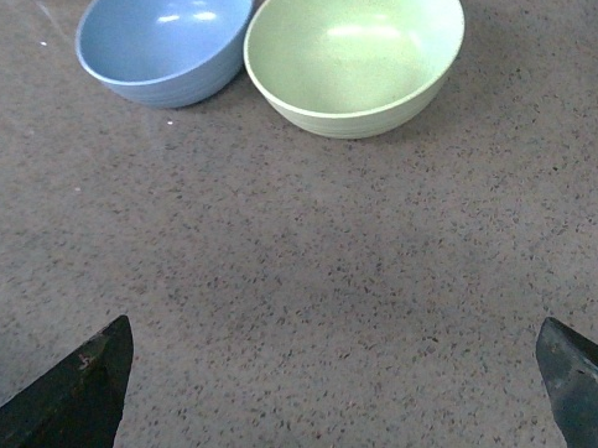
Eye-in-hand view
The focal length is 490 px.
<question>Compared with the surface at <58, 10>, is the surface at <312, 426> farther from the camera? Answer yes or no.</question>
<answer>no</answer>
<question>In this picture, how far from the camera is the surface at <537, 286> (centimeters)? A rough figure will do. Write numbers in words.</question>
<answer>twenty-seven centimetres</answer>
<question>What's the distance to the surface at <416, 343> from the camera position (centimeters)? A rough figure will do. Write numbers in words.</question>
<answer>twenty-seven centimetres</answer>
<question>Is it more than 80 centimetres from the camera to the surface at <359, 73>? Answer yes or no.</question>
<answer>no</answer>
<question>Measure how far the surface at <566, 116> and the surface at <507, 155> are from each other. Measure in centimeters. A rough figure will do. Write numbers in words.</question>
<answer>five centimetres</answer>
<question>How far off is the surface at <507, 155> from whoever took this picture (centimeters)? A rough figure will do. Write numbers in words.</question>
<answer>thirty-one centimetres</answer>
